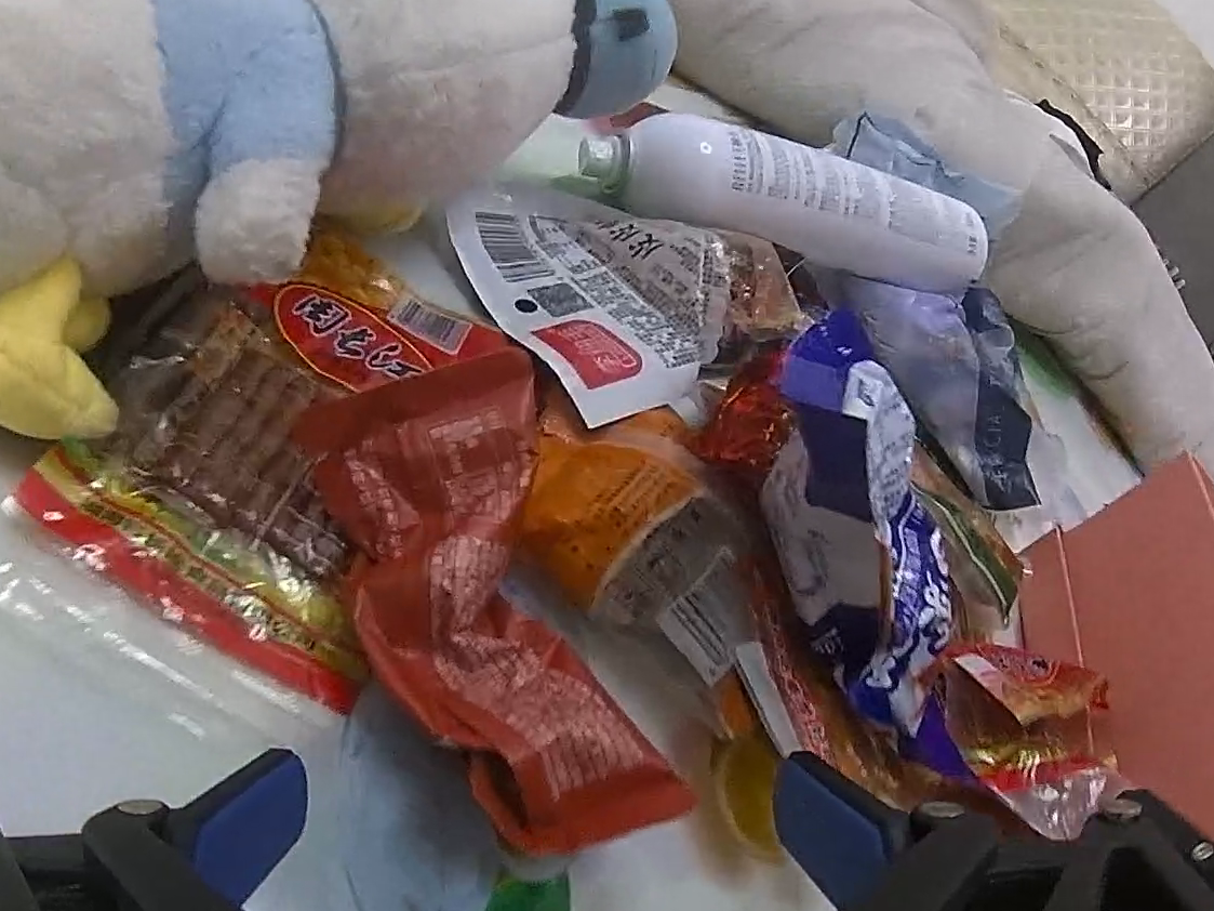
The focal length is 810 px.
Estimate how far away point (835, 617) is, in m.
0.202
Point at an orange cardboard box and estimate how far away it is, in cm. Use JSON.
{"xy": [1160, 594], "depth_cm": 27.9}
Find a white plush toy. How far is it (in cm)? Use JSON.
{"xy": [72, 110], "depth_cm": 11.6}
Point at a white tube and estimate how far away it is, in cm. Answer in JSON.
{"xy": [817, 203], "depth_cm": 32.0}
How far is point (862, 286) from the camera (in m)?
0.372
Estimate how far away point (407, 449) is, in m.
0.186
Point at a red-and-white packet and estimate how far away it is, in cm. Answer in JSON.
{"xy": [427, 462], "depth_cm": 18.7}
